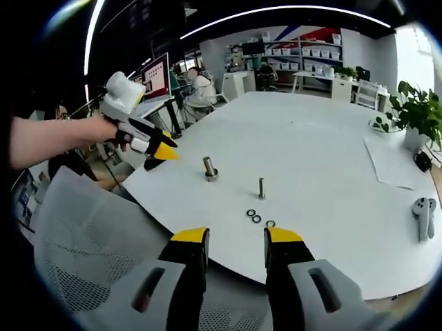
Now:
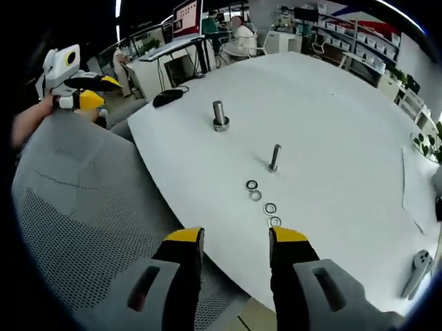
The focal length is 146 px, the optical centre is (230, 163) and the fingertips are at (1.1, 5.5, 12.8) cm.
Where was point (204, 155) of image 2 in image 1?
[206, 201]
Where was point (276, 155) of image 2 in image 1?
[262, 186]
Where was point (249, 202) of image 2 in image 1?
[252, 225]
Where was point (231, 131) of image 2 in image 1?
[221, 178]
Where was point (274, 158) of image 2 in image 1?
[261, 188]
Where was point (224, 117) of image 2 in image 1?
[213, 169]
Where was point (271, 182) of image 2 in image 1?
[265, 206]
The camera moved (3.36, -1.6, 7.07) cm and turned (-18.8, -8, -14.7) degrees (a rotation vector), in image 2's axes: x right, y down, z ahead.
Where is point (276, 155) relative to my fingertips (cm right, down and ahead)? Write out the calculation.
Match in image 1: (262, 186)
Lens distortion: small
Corrected for the turn = (262, 186) rotated by (18.8, 8, 14.7) degrees = (283, 148)
Parallax in x = 283 - 276 = 7 px, too small to triangulate
Depth ≈ 21.1 cm
Right of the camera ≈ 6.9 cm
Down from the camera ≈ -1.1 cm
Offset = (right, down, depth) - fingertips = (6.9, -1.1, 21.1) - (1.1, 5.5, 12.8) = (5.8, -6.6, 8.3) cm
Between the fingers? no
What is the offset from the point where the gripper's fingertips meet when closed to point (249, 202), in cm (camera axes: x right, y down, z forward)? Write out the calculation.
Match in image 1: (252, 225)
Lens distortion: too large to triangulate
Depth ≈ 21.8 cm
Right of the camera ≈ 2.9 cm
Down from the camera ≈ 6.1 cm
Offset = (right, down, depth) - fingertips = (2.9, 6.1, 21.8) - (1.1, 5.5, 12.8) = (1.8, 0.6, 9.0) cm
Between the fingers? no
